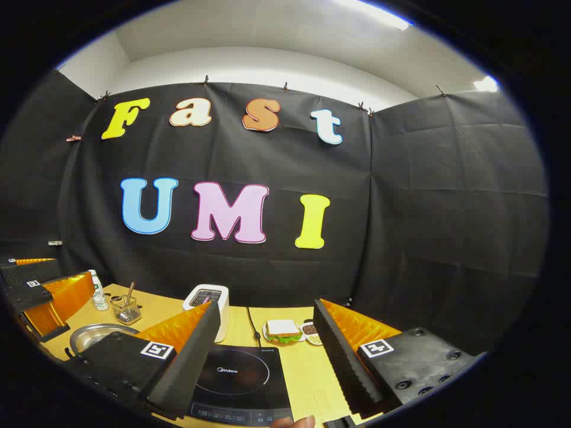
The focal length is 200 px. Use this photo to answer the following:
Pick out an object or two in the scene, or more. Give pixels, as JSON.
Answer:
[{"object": "induction cooktop", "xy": [241, 380]}]

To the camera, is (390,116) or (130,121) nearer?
(130,121)

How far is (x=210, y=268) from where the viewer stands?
0.84 metres

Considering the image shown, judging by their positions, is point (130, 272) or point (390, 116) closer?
point (130, 272)

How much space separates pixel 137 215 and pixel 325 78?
5.419 feet

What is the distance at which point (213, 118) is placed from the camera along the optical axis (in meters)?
0.86

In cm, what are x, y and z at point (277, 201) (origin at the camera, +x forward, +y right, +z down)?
(93.7, -3.8, -7.1)

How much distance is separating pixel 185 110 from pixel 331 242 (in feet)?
3.80

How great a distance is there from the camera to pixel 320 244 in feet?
3.24

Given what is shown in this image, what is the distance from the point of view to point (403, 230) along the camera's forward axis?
855 millimetres

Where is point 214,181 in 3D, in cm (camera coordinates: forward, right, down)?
(85.9, -33.5, -18.1)

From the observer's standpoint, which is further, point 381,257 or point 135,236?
point 381,257

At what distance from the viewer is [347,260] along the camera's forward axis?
1.03m

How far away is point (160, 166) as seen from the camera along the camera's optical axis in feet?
2.56

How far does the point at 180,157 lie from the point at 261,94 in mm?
657

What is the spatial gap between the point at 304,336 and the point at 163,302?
0.63m

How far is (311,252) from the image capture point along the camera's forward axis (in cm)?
97.4

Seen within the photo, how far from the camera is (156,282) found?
75.9 cm
